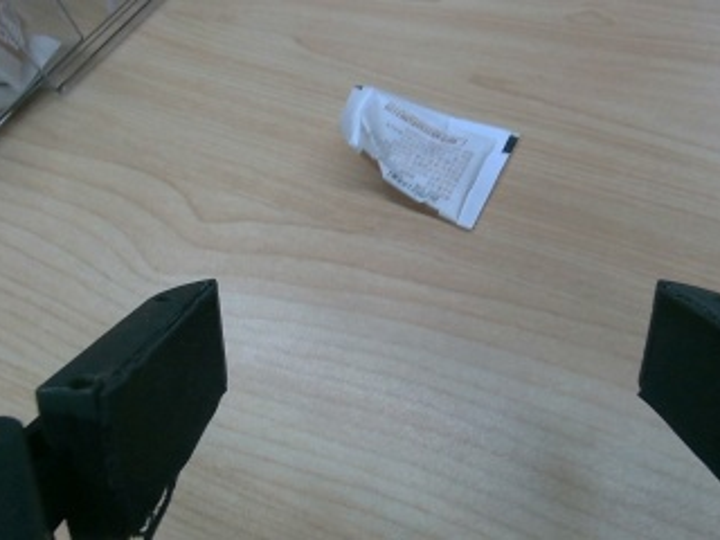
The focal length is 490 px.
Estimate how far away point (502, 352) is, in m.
0.15
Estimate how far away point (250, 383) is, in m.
0.15
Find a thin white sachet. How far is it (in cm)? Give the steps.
Pixel: (439, 151)
Edges: (345, 109), (494, 183)
Span in the image = √((494 − 345)² + (183 − 109)²) = 166 px
Physical span ≈ 6.1 cm
Depth = focal length × physical span / span in the image = 490 × 6.1 / 166 = 18.0 cm
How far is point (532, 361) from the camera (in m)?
0.15
